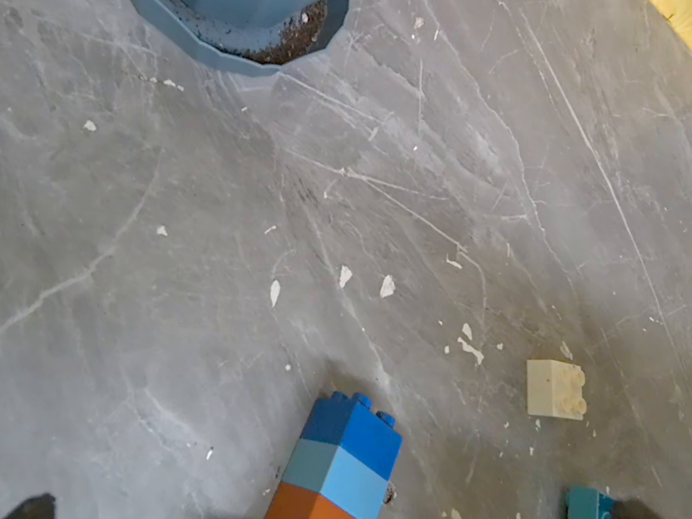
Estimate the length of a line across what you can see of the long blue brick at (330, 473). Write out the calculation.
True size ≈ 4.3 cm
Opposite edges: (293, 453), (383, 502)
Size in the image = √((383 - 293)² + (502 - 453)²) = 102 px
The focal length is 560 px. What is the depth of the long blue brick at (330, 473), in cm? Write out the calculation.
Distance from the camera = focal length · true size / size in the image = 560 · 4.3 / 102 = 23.6 cm
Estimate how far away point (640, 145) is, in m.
0.525
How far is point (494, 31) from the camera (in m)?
0.420
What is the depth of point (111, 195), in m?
0.230
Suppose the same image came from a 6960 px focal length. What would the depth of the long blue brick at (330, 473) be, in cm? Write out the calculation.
Distance from the camera = focal length · true size / size in the image = 6960 · 4.3 / 102 = 293.4 cm
